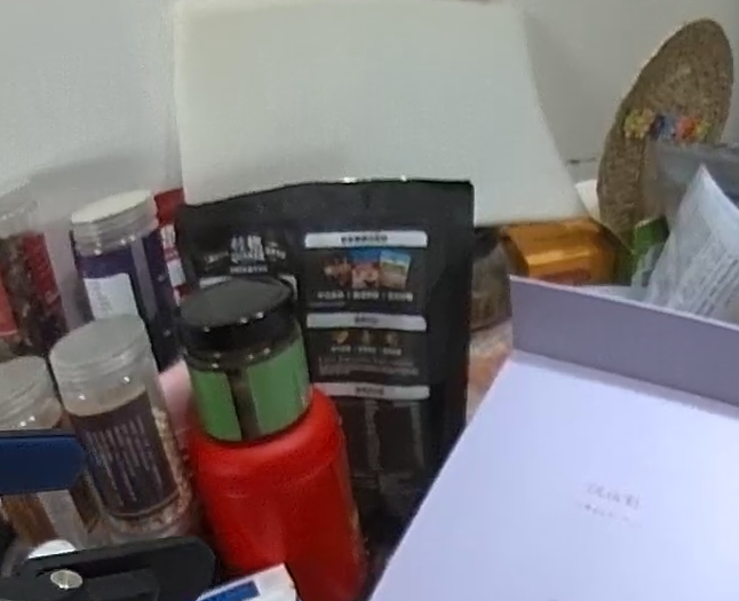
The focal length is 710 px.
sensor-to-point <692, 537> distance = 342 mm
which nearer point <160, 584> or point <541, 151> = point <160, 584>
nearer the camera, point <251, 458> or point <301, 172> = point <251, 458>
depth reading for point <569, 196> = 630 mm
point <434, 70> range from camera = 625 mm
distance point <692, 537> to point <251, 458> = 259 mm
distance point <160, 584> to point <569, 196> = 554 mm
